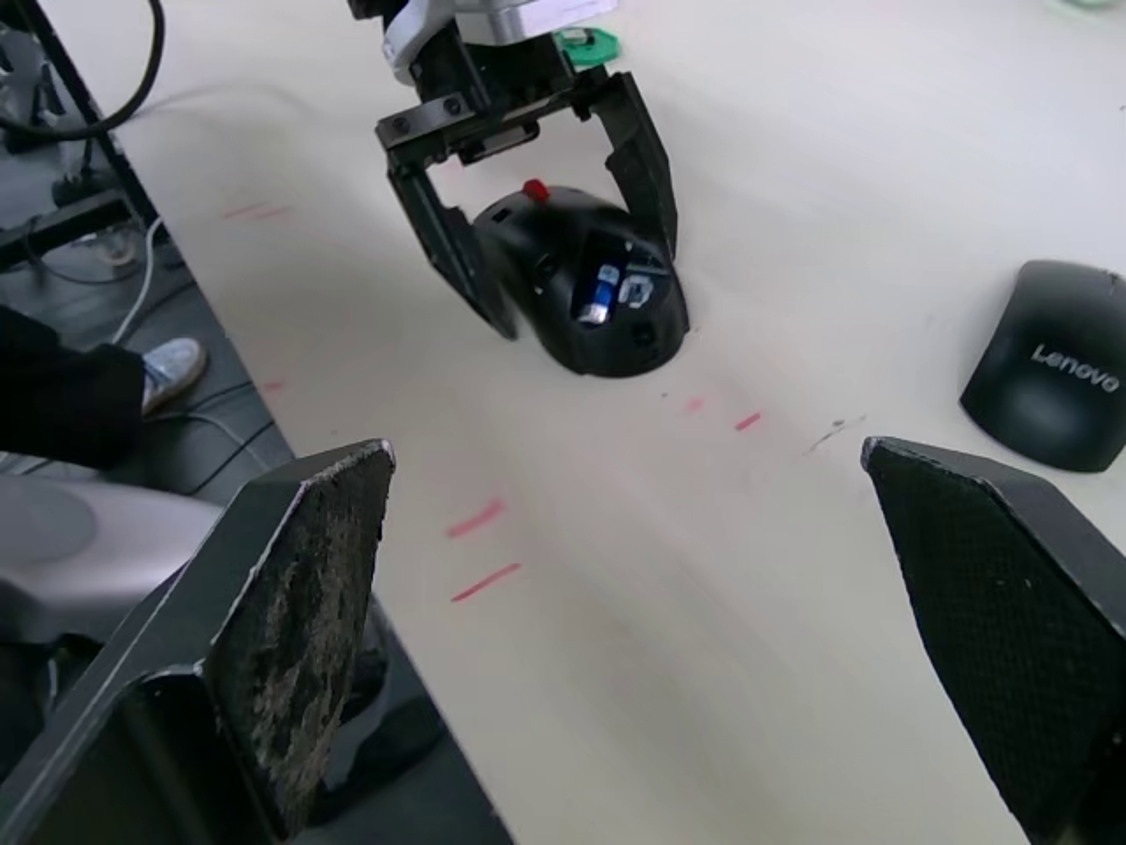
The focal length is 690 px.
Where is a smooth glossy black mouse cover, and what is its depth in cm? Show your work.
Position in the image: (592, 280)
Opposite edges: (528, 317), (652, 236)
Apparent size = √((652 − 528)² + (317 − 236)²) = 148 px
True size ≈ 5.6 cm
Depth = focal length × true size ÷ apparent size = 690 × 5.6 ÷ 148 = 26.1 cm
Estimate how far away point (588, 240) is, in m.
0.253
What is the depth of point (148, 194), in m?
0.333
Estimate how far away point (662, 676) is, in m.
0.186
